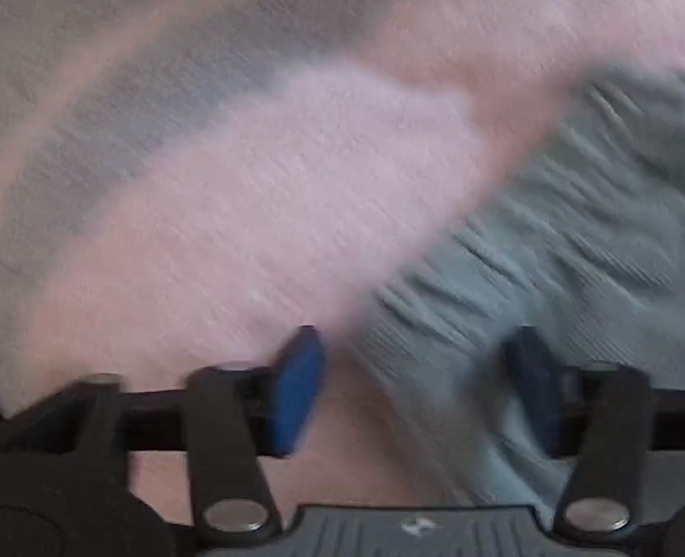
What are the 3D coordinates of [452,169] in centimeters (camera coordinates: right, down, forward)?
(3.2, -3.2, 17.8)

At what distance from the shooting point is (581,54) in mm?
183

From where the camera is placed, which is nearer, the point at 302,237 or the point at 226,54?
the point at 302,237

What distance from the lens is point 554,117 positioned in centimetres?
17.9

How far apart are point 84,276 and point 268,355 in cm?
7.1

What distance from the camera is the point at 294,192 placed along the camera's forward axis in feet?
0.588

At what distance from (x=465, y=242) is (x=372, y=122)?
5.7 cm

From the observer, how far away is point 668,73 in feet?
0.549

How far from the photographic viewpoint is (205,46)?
217 millimetres

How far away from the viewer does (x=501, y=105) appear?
7.31 inches

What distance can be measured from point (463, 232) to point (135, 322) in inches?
3.81

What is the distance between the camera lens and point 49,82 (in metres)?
0.242

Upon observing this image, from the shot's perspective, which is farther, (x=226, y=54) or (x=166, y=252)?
(x=226, y=54)

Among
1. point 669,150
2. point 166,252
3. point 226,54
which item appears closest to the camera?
point 669,150

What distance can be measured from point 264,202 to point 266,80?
0.051 meters

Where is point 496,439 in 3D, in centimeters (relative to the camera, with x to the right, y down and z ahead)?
(3.5, 3.8, 13.7)

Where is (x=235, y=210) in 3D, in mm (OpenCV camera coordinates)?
(-32, -20, 180)

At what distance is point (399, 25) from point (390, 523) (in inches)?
7.12

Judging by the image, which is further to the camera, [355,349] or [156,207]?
[156,207]

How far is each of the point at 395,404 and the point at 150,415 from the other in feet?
0.218

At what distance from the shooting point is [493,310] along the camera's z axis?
0.482 feet

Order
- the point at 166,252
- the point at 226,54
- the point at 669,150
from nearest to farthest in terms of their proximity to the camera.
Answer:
1. the point at 669,150
2. the point at 166,252
3. the point at 226,54

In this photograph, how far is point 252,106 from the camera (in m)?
0.197
